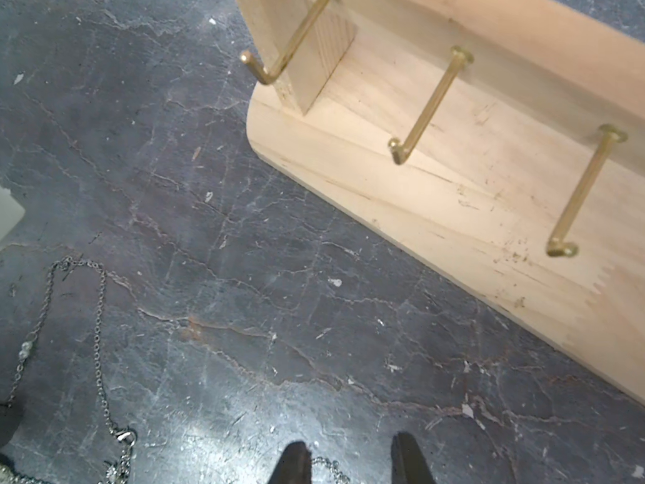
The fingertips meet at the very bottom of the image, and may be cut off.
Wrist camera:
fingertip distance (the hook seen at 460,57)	0.101 m
